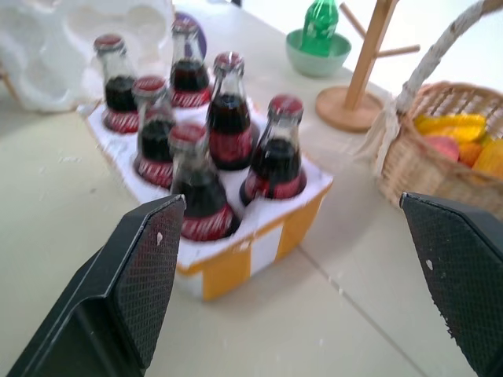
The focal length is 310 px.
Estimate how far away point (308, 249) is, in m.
0.365
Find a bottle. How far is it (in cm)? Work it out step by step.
Location: (210, 220)
Edge pixels: (171, 188), (218, 177)
Size in pixels = √((218 − 171)² + (188 − 177)²) = 48 px
Real size ≈ 3.7 cm
Depth = focal length × real size / size in pixels = 310 × 3.7 / 48 = 23.9 cm
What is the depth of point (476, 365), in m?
0.067
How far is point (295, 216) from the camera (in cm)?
29.0
